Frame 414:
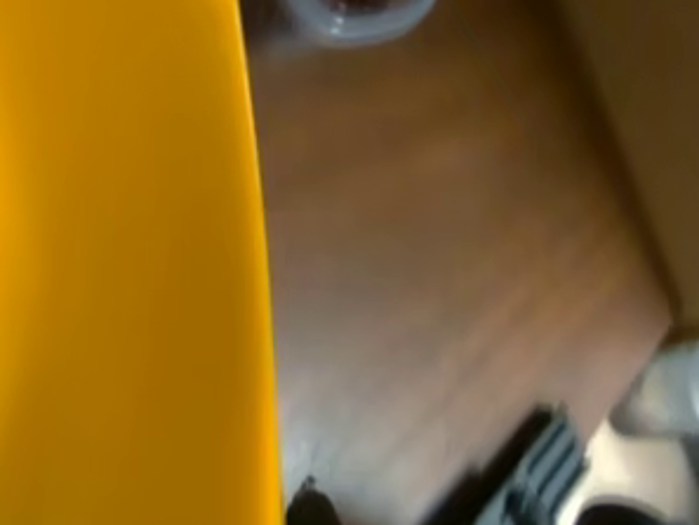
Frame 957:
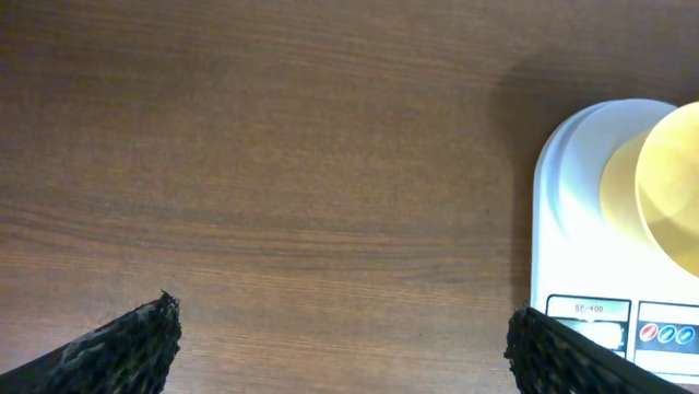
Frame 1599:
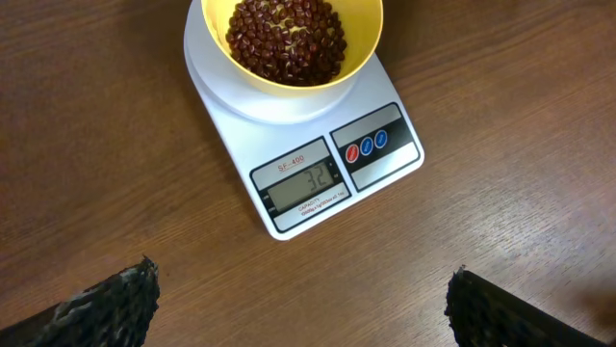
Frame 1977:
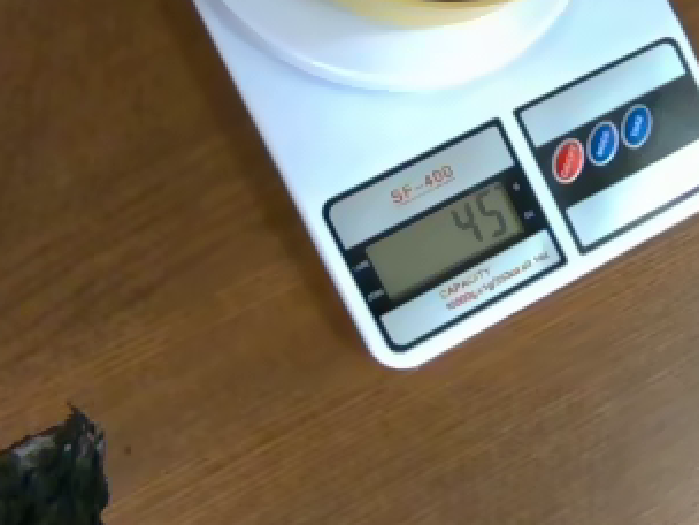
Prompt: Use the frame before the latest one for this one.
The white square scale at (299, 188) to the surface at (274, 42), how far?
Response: About 11.3 centimeters apart.

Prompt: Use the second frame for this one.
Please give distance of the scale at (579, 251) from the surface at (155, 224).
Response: About 33.5 centimeters.

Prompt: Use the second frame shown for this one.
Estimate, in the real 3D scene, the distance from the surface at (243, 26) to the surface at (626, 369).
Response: 33.7 centimeters or so.

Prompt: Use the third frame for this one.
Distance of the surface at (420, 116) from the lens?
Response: Its depth is about 30.0 centimeters.

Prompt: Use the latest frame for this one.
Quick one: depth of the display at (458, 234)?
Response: Estimated at 25.1 centimeters.

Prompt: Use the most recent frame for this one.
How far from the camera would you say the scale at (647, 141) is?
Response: Roughly 25.3 centimeters from the viewpoint.

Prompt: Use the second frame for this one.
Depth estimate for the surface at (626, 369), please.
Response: 6.2 centimeters from the camera.

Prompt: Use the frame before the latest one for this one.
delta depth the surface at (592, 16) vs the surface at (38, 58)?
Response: Just about 9.9 centimeters.

